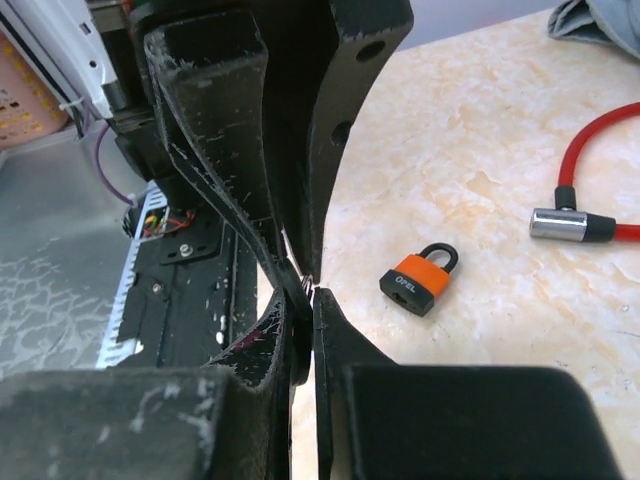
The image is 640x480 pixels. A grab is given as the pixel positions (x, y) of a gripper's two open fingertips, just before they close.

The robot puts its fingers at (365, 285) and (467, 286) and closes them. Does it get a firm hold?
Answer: Yes

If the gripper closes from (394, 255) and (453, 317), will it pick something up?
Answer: Yes

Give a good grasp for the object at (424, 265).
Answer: [[398, 257], [458, 297]]

